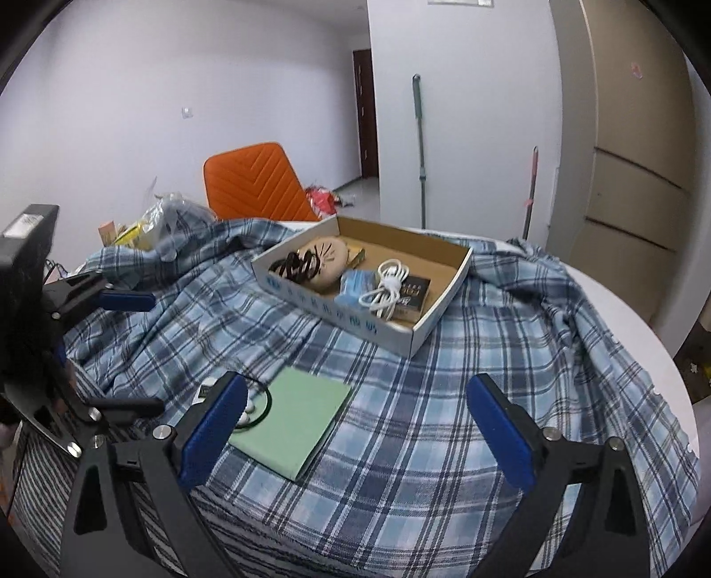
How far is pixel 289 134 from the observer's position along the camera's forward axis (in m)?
2.411

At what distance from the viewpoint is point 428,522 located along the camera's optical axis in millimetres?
131

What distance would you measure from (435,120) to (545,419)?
1.367 m

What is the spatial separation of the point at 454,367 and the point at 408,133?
132.6cm

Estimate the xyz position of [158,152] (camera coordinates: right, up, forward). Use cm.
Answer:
(-127.6, 93.8, 124.7)

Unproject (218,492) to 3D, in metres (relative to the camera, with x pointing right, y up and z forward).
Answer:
(-0.103, -0.148, 0.148)

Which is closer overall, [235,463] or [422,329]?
[235,463]

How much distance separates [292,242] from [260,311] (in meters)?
0.126

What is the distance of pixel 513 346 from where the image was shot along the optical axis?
0.824ft

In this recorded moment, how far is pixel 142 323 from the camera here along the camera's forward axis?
0.289 meters

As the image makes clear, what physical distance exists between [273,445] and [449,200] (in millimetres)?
1410

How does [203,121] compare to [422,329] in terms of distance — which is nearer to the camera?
[422,329]

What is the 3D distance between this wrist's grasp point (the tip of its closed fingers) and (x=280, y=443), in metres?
0.106

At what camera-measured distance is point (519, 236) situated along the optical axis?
1238mm

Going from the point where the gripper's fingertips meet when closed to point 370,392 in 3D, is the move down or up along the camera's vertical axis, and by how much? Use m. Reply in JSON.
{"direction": "down", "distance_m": 0.046}

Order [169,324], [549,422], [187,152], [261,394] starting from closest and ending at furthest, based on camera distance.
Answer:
[549,422] → [261,394] → [169,324] → [187,152]

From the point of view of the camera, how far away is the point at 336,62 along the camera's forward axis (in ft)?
8.867

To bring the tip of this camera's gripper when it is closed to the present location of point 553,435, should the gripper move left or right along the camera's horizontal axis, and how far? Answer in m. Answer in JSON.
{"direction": "right", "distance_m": 0.060}

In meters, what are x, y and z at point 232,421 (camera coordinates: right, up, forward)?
(-0.047, -0.048, 0.089)

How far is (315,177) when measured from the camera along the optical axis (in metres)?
3.031

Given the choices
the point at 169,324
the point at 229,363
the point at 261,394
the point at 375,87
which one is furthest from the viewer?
the point at 375,87

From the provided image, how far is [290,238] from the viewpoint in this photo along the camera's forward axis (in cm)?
39.7

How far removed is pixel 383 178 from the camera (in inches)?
55.05

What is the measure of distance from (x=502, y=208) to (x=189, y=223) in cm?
136.2

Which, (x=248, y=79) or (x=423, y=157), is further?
(x=248, y=79)

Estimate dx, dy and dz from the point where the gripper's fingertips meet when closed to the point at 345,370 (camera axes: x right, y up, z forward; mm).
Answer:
(-10, -32, 120)

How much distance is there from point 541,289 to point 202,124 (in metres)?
2.206
